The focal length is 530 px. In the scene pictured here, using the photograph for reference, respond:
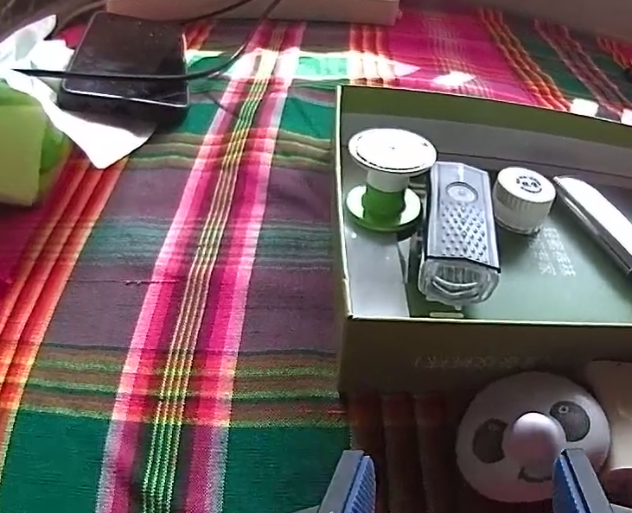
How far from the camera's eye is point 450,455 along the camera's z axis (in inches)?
5.84

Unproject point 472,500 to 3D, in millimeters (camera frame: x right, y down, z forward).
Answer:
(43, 70, 137)

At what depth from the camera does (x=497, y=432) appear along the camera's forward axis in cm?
13.8

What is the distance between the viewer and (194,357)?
0.174 metres

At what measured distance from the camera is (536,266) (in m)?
0.210

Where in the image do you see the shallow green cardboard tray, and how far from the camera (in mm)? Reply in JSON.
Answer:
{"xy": [591, 345], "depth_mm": 146}

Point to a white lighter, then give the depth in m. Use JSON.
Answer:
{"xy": [612, 232], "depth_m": 0.215}

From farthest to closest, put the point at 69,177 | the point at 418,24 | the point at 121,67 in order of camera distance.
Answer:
the point at 418,24, the point at 121,67, the point at 69,177

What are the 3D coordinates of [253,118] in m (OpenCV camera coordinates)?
(-0.036, -0.073, 0.280)

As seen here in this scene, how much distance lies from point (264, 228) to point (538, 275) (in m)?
0.115

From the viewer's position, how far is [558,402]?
0.137 metres

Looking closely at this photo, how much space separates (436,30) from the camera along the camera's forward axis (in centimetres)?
43.8

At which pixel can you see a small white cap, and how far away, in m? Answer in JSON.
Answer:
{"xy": [524, 197], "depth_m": 0.214}

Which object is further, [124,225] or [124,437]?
[124,225]

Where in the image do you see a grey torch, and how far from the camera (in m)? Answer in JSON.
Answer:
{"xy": [456, 241], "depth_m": 0.181}

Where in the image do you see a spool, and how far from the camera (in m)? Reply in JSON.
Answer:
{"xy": [388, 176], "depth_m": 0.206}

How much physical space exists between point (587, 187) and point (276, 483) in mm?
202

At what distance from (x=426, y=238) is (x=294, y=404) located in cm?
7.4

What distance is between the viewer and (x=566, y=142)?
258 millimetres

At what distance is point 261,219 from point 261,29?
9.67 inches

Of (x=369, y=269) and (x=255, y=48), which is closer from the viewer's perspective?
(x=369, y=269)

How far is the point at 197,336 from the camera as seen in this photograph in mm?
180
